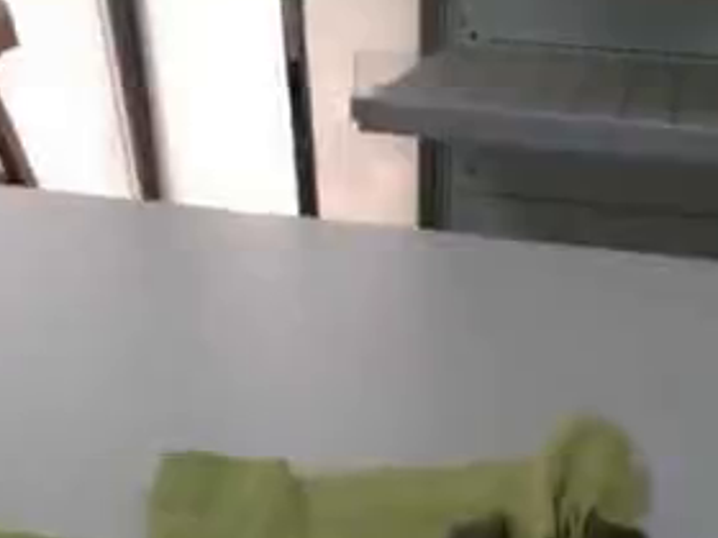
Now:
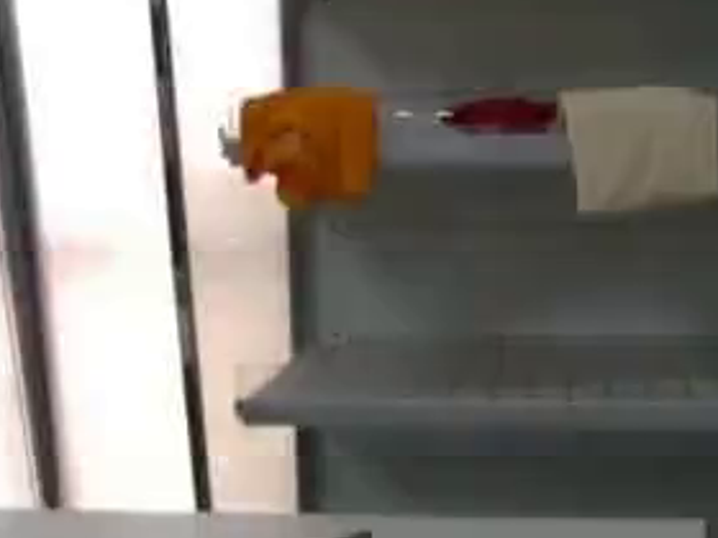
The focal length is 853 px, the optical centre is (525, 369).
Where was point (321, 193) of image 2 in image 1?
out of view
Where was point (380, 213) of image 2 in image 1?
out of view
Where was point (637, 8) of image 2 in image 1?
out of view
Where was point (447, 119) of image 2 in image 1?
out of view
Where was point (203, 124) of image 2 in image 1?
out of view
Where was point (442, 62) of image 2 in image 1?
out of view
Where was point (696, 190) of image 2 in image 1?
out of view
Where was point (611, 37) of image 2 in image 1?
out of view
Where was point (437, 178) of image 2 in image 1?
out of view
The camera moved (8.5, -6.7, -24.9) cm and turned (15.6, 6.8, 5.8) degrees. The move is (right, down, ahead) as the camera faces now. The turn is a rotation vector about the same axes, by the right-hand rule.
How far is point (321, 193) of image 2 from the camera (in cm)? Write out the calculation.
Same point in image 1: out of view, so can't triangulate
Depth by eye ≈ 114.1 cm
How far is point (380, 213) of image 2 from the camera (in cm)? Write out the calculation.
Same point in image 1: out of view, so can't triangulate
Depth by eye ≈ 151.4 cm
